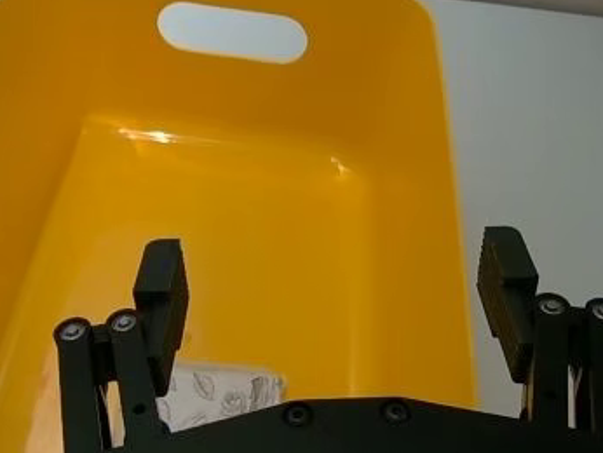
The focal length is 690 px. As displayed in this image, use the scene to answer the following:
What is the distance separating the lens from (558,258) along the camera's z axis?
387mm

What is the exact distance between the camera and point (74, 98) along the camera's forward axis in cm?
37.8

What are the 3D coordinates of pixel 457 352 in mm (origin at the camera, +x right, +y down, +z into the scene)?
(53, 42, 233)

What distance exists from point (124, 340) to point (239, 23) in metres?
0.381

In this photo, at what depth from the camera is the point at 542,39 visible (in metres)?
0.510

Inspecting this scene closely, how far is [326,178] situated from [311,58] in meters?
0.075

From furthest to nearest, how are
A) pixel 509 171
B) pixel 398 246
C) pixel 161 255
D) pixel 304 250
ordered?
1. pixel 509 171
2. pixel 304 250
3. pixel 398 246
4. pixel 161 255

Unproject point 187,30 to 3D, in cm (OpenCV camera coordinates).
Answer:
(-8.1, -14.0, 48.2)

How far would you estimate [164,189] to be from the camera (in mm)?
384

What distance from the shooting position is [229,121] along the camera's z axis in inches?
15.90

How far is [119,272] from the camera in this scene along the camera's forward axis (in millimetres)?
350

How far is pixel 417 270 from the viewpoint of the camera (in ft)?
0.954

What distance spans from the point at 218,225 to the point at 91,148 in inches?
3.50

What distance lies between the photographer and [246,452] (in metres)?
0.115

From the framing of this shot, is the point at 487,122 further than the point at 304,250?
Yes

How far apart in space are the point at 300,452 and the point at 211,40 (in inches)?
15.93

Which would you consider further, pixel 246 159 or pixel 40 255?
pixel 246 159
